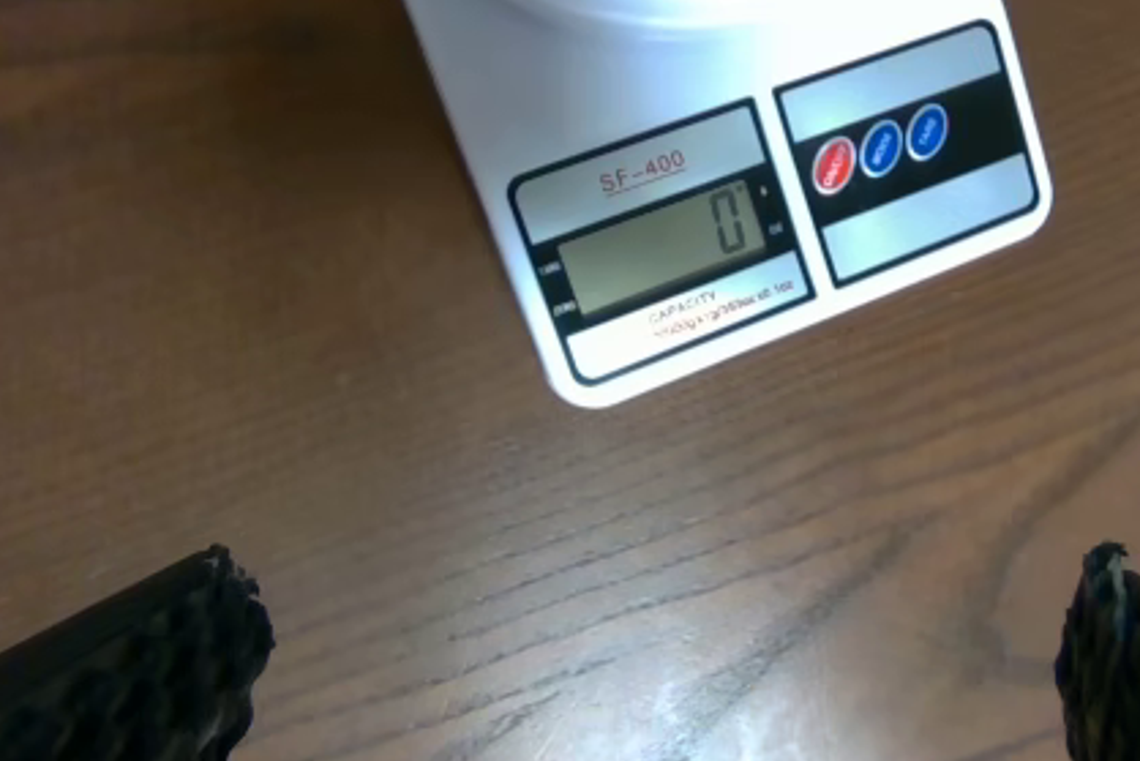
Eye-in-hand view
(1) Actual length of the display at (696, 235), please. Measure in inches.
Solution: 2.0 in.
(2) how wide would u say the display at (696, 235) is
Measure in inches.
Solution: 0.7 in.
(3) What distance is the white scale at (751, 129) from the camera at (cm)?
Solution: 22.8 cm.
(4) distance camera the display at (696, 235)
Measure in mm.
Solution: 227 mm.
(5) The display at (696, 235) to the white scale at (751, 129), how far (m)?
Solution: 0.031 m.
